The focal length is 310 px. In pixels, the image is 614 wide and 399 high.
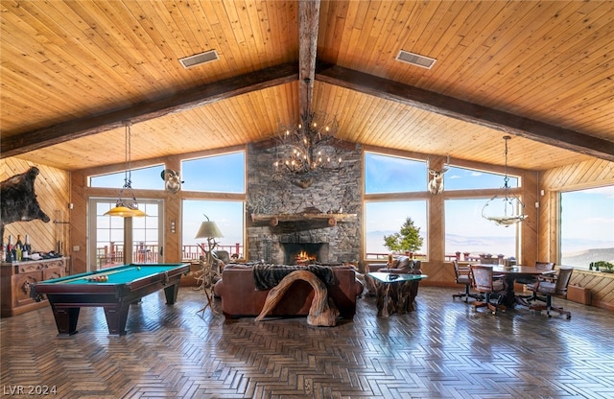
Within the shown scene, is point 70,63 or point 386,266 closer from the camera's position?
point 70,63

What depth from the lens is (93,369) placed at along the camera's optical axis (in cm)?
331

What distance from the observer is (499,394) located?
2803 mm

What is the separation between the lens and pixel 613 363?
11.3 ft

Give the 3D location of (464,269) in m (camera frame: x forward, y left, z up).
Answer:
(7.12, -3.68, -1.62)

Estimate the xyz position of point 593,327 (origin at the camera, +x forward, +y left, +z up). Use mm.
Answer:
(4730, -4436, -1984)

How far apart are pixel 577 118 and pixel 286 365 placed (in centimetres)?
532

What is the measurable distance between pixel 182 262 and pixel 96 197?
2703mm

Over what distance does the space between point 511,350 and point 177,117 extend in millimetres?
6644

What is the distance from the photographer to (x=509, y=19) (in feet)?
9.89

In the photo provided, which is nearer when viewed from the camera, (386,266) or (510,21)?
(510,21)

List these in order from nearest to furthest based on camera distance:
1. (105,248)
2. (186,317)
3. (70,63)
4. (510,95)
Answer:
1. (70,63)
2. (510,95)
3. (186,317)
4. (105,248)

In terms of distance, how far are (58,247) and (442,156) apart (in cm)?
979

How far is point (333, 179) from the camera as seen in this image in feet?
29.2

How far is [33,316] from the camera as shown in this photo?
17.3ft

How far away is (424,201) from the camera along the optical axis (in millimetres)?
8562

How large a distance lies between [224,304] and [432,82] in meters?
4.83

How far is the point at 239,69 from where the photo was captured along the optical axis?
4.92 meters

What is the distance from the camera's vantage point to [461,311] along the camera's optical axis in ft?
18.3

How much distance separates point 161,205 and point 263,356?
6007 millimetres

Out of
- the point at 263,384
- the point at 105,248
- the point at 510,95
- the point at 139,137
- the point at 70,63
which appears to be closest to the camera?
the point at 263,384

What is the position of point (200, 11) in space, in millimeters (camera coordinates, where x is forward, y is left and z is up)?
(3273, 1136, 2010)

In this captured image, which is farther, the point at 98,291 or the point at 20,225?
the point at 20,225
